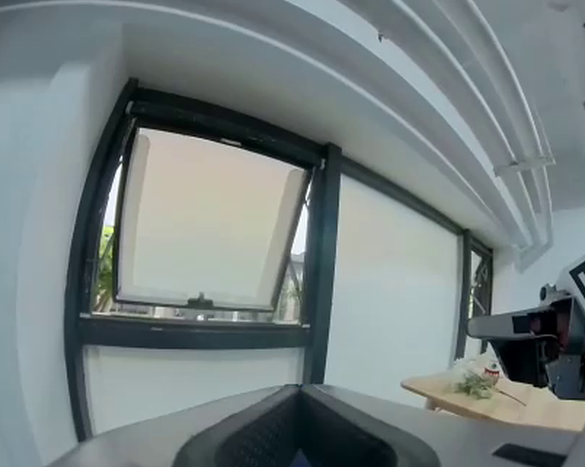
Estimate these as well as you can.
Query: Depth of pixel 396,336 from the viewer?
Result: 116.2 centimetres
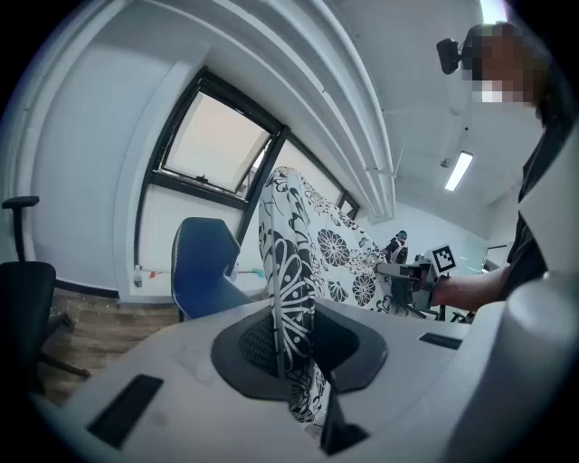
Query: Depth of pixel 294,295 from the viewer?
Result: 8.4 centimetres
